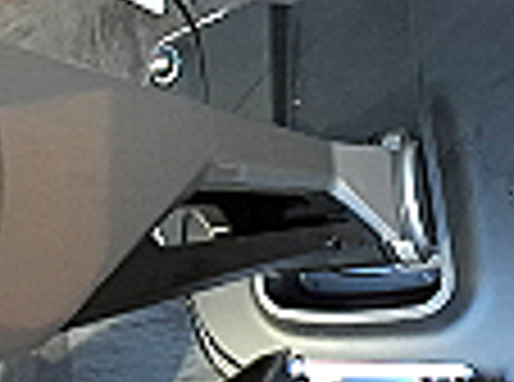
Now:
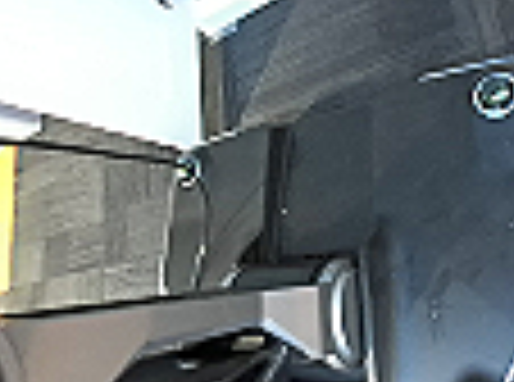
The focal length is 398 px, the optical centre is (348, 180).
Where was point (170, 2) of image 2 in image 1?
out of view
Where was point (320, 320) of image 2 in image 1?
[392, 192]
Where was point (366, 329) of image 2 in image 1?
[436, 215]
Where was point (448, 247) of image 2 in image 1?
out of view
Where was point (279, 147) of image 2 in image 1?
[283, 28]
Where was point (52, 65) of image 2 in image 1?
out of view
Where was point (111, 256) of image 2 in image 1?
hidden
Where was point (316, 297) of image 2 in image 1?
[387, 161]
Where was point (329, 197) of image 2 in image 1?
[356, 79]
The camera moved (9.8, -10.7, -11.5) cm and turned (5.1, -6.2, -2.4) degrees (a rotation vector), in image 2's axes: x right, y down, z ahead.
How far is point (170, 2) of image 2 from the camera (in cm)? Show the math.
In image 1: out of view, so can't triangulate
Estimated depth ≈ 102.9 cm
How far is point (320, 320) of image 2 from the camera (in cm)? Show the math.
In image 1: (392, 192)
Lens distortion: small
With the camera's turn undone = (392, 192) rotated by (-5.1, 6.2, 2.4) degrees = (435, 231)
Disparity in x = 435 − 320 = 115 px
Pixels from centre = 435 − 348 = 87 px
Depth = (focal length × move right − pixels from centre × move ahead) ÷ disparity = (398 × 9.8 − 87 × (-11.5)) ÷ 115 = (3900.4 − (-1000.5)) ÷ 115 = 4900.9 ÷ 115 = 42.6 cm
